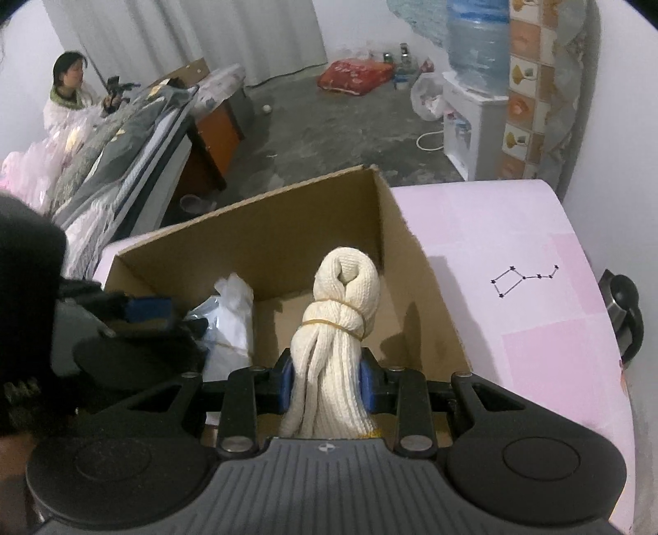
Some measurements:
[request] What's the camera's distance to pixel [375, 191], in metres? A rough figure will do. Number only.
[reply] 0.22
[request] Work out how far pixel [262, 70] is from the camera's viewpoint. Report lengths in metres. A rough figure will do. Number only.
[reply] 2.07
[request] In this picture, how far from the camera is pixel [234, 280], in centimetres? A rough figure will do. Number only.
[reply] 25
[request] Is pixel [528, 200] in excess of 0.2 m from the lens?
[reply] Yes.
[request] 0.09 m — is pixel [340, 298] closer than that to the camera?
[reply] No.
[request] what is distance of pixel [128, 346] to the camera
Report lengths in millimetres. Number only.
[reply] 127
